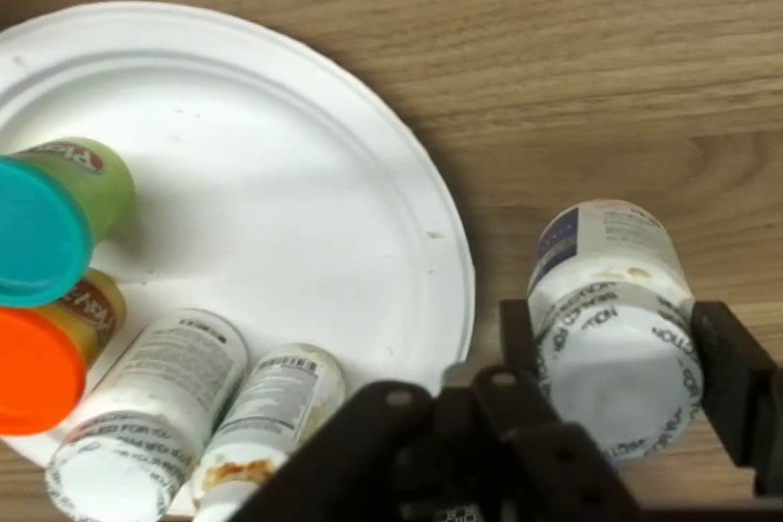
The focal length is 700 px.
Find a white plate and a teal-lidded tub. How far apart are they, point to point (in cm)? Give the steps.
White plate: at (283, 189), depth ≈ 27.5 cm
Teal-lidded tub: at (8, 230), depth ≈ 22.5 cm
Gap in the image plane ≈ 7.6 cm
Depth gap = 27.5 − 22.5 = 5.0 cm
Distance = √(gap in the image plane² + depth gap²) = √(7.6² + 5.0²) = 9.1 cm
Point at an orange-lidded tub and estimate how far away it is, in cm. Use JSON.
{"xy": [8, 371], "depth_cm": 24.3}
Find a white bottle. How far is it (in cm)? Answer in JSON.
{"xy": [612, 260], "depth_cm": 17.2}
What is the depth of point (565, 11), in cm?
25.4
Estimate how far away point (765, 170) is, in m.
0.28
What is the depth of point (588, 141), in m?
0.27
